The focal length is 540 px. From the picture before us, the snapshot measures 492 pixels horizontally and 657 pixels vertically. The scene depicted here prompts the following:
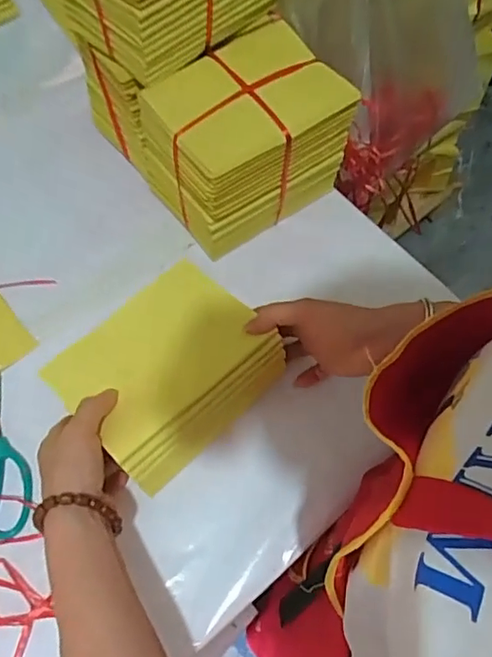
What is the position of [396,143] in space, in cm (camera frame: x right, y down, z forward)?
(24.3, -29.0, 87.5)

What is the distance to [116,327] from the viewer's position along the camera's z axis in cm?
44.8

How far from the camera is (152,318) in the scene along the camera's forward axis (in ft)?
1.473

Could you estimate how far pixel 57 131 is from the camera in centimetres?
66.8

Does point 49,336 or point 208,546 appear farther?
point 49,336

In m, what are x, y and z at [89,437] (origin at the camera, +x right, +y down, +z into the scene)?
(-0.110, 0.079, 0.377)

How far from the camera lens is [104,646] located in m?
0.289

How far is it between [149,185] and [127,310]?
19.8 centimetres

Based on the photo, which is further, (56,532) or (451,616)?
(56,532)

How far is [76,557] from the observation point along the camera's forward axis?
1.052 ft

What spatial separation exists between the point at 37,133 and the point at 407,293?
1.564ft

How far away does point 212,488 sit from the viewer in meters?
0.463

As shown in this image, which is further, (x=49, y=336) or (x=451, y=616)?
(x=49, y=336)

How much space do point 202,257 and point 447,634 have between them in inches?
17.47

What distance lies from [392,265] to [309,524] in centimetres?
27.7

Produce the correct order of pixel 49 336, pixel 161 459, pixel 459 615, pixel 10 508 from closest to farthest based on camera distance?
pixel 459 615 < pixel 161 459 < pixel 10 508 < pixel 49 336

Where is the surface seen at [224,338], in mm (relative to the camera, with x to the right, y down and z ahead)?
(-17, 11, 439)

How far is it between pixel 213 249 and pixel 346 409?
20.5cm

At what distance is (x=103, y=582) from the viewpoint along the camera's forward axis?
31.7 centimetres

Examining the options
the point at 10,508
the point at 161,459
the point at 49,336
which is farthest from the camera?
the point at 49,336

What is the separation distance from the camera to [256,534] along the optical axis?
45.5cm

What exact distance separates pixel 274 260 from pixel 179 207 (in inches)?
4.32

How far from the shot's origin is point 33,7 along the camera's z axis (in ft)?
2.440
